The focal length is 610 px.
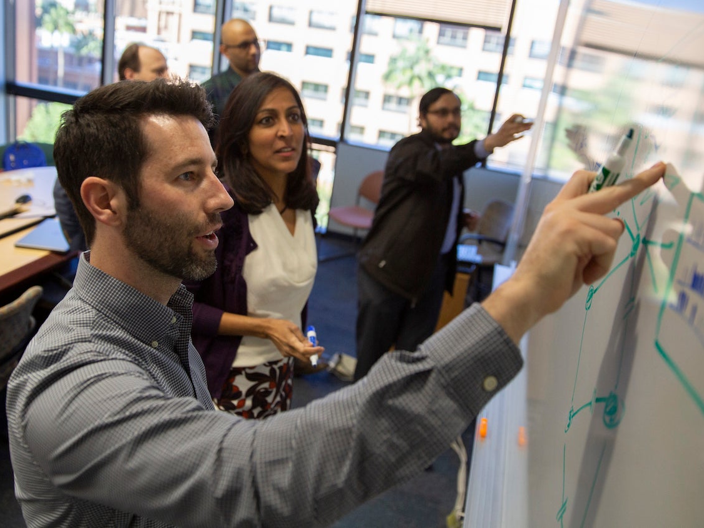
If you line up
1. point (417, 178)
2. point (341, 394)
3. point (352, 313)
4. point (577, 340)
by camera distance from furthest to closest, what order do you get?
1. point (352, 313)
2. point (417, 178)
3. point (577, 340)
4. point (341, 394)

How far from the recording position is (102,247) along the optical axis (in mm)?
962

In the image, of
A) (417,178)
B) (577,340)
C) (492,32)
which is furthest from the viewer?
(492,32)

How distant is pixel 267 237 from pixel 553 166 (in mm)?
1091

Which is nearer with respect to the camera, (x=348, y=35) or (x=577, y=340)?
(x=577, y=340)

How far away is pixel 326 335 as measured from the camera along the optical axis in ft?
14.3

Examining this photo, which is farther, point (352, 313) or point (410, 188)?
point (352, 313)

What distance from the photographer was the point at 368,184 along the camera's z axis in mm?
5893

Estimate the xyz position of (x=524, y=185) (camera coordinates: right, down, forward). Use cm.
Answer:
(115, -53, 415)

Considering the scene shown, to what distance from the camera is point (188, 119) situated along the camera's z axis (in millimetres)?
962

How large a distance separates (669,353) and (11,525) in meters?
2.56

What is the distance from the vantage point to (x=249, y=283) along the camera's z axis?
5.62 ft

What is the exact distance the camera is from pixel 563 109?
87.0 inches

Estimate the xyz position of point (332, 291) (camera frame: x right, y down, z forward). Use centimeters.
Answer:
(-17, 23, 515)

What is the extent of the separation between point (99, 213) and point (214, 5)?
6.23 m

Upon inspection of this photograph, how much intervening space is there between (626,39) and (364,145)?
203 inches

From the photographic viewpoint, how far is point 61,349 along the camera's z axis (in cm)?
77

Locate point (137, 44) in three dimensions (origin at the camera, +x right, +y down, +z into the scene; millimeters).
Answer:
(-1143, -1175, 3214)

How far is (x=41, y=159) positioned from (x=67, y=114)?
460 centimetres

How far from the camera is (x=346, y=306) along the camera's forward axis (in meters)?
4.88

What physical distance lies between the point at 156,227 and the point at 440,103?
204 cm

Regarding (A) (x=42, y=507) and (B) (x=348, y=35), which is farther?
(B) (x=348, y=35)

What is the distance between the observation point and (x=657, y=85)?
82 cm
